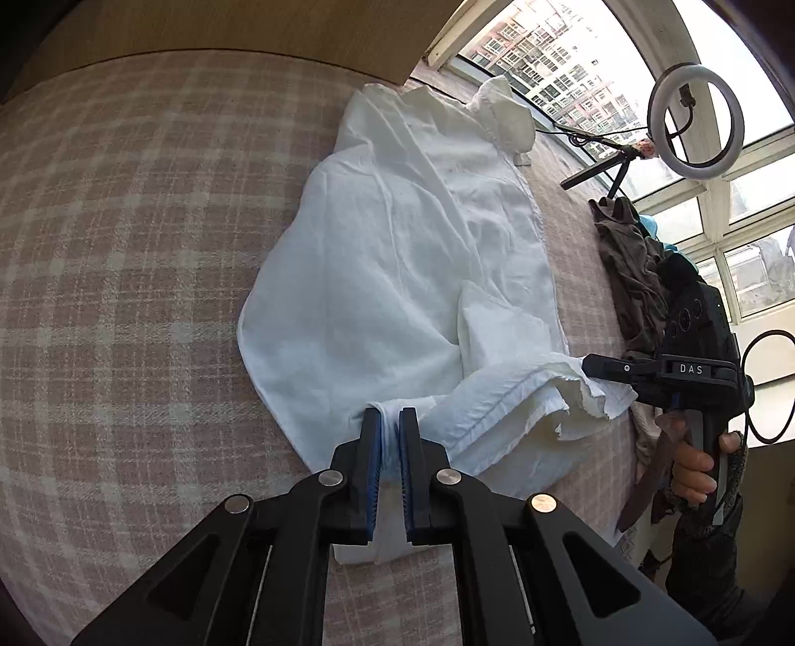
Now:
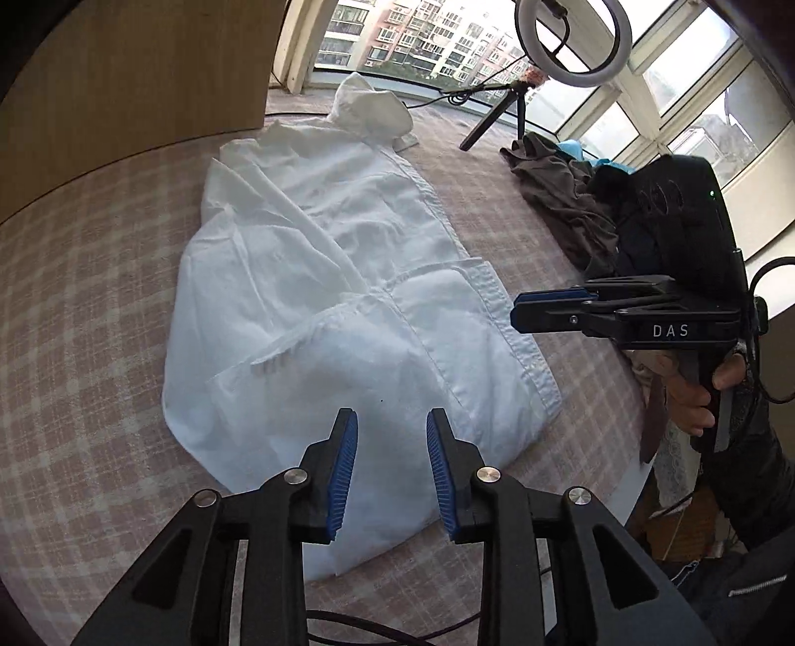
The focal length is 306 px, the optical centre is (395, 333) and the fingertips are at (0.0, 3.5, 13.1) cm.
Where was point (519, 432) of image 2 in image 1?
[558, 466]
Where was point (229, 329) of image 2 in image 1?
[360, 268]
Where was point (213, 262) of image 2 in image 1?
[355, 190]
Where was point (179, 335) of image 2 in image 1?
[294, 253]
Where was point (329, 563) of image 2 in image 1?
[368, 553]
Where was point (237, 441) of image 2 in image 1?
[322, 396]
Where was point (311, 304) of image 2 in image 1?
[437, 279]
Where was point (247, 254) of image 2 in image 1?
[391, 199]
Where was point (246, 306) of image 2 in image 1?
[381, 251]
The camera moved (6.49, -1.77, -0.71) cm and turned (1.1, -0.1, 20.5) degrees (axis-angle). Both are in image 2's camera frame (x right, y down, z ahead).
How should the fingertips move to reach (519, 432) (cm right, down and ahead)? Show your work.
Same point in image 1: (558, 466)
Lens distortion: too large to triangulate
Depth ~ 20.2 cm
Right of the camera ~ 9.1 cm
Down from the camera ~ 7.3 cm
From the fingertips = (right, down, depth) - fingertips = (9.1, 7.3, 20.2) - (0.0, 3.5, 13.1) = (9.1, 3.8, 7.1) cm
Would closing now pinch that exact spot? no
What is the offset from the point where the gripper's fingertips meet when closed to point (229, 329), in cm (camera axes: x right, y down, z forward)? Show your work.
Same point in image 1: (360, 268)
Lens distortion: too large to triangulate
Depth ~ 15.9 cm
Right of the camera ~ -9.7 cm
Down from the camera ~ -0.2 cm
From the fingertips = (right, down, depth) - fingertips = (-9.7, -0.2, 15.9) - (0.0, 3.5, 13.1) = (-9.7, -3.7, 2.8) cm
Would closing now pinch that exact spot? no
